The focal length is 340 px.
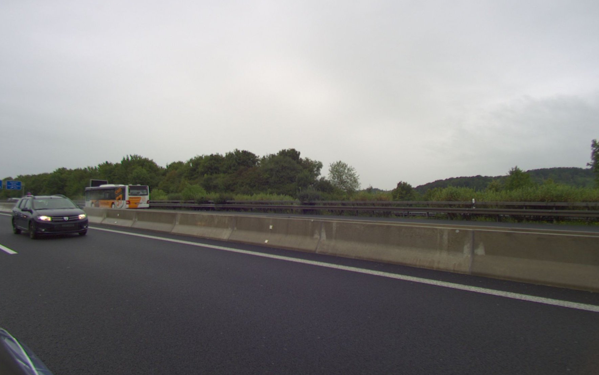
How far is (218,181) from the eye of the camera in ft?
248

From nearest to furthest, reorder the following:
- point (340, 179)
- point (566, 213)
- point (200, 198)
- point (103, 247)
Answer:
point (103, 247)
point (566, 213)
point (200, 198)
point (340, 179)

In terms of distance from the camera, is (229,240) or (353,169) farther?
(353,169)

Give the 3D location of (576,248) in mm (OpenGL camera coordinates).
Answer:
(4338, -926, -5376)

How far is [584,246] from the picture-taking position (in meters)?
5.32

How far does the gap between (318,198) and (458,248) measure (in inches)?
912

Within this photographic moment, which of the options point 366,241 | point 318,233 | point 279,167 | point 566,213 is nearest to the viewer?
point 366,241

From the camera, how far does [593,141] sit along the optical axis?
43.1 metres

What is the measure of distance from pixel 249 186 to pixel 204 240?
2263 inches

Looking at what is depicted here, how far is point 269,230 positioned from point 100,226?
11676mm

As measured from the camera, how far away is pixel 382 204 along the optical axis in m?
24.4

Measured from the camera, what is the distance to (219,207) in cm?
3610

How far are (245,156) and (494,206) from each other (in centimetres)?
6228

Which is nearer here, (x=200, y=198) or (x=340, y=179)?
(x=200, y=198)

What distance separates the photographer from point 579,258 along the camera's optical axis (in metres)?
5.33

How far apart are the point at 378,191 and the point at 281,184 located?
41814 millimetres

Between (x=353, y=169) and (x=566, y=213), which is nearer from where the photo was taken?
(x=566, y=213)

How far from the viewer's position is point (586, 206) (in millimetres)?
17724

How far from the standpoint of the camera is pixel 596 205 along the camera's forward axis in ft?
55.8

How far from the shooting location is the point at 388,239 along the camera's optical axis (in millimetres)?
7365

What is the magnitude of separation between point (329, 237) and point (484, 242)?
3408mm

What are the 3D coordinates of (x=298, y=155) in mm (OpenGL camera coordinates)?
(-192, 6949, -74855)

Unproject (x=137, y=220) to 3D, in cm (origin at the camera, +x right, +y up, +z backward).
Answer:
(-722, -142, -1489)
